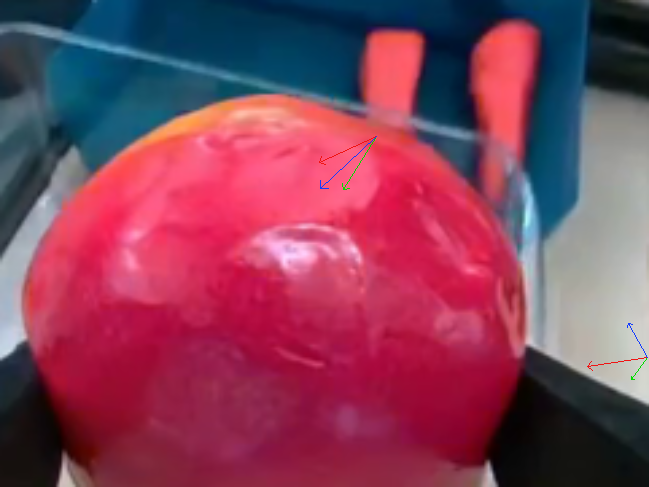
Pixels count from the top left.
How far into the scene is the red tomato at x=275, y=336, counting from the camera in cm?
8.0
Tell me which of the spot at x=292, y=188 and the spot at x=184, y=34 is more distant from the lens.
spot at x=184, y=34
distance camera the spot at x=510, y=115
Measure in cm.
40.2
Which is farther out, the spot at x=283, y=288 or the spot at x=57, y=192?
spot at x=57, y=192
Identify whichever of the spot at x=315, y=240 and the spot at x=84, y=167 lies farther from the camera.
spot at x=84, y=167
